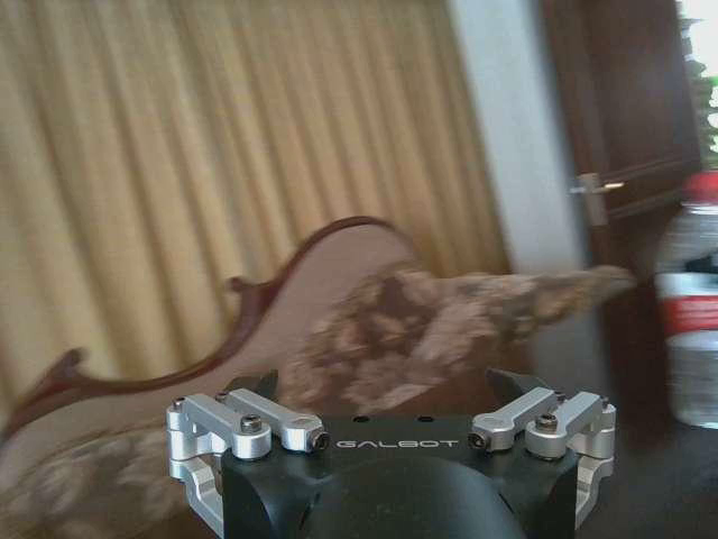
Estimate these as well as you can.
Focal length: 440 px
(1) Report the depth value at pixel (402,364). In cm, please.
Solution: 154.5 centimetres.
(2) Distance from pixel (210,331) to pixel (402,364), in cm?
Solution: 101.0 centimetres.
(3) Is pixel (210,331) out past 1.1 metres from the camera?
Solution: Yes.
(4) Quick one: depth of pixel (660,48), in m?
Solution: 2.101 metres.
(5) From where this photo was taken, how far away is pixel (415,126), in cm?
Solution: 272.2 centimetres.
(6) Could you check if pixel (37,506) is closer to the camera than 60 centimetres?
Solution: No.
